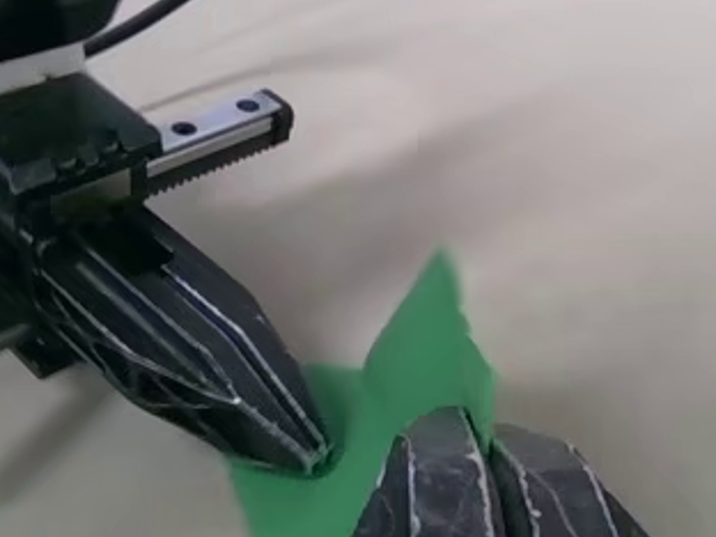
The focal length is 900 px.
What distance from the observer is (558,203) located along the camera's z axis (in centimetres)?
20.6

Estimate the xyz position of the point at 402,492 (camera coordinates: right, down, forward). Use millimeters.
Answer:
(4, 19, 74)

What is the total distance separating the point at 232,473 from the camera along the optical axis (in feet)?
0.578

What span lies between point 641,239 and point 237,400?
90 millimetres

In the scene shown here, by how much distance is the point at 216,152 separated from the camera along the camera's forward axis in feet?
0.676

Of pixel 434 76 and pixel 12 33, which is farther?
pixel 434 76

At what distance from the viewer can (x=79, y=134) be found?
0.183 m

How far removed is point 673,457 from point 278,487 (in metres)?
0.072

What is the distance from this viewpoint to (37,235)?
179 mm

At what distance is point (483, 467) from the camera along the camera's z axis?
7.7 centimetres

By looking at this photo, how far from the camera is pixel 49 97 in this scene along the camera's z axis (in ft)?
0.619

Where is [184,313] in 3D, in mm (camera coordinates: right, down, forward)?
(-33, 9, 176)

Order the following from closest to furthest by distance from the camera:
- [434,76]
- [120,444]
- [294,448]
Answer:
[294,448] → [120,444] → [434,76]

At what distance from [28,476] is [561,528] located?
0.519 feet

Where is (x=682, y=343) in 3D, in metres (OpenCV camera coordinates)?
(0.060, 0.014, 0.162)

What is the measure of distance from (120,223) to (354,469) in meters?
0.072

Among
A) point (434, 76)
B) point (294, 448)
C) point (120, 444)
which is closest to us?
point (294, 448)

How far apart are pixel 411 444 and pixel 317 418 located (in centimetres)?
8.9

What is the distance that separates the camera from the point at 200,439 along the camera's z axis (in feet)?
0.574

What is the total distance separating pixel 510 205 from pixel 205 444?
0.289 ft

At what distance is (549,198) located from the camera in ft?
0.684

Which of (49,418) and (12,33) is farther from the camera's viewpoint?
(49,418)
